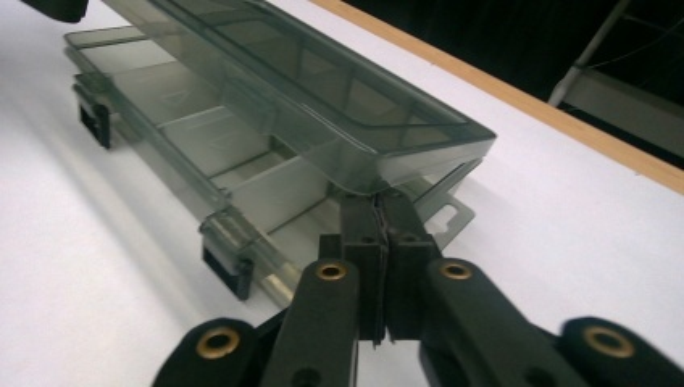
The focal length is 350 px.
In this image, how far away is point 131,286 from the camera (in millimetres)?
140

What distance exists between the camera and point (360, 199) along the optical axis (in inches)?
3.83

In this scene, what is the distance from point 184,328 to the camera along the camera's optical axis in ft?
0.43

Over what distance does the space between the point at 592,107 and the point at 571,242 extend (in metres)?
1.50

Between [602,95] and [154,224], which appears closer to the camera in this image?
[154,224]

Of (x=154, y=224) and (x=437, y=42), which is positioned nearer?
(x=154, y=224)

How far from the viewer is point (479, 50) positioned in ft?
6.17

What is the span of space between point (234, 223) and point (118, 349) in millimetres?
62

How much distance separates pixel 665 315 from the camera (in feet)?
0.60

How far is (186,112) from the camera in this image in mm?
210

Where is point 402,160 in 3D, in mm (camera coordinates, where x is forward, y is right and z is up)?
(104, 18, 10)

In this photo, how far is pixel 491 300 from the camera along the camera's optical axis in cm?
6.2

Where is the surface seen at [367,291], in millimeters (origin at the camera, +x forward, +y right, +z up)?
(80, 6, -22)

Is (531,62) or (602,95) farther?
(531,62)

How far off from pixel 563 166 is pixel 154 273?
28.1 cm

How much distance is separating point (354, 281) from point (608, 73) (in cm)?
173.0

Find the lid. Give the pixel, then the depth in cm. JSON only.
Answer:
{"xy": [266, 89], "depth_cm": 10.6}

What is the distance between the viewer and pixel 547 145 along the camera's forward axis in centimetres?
28.3
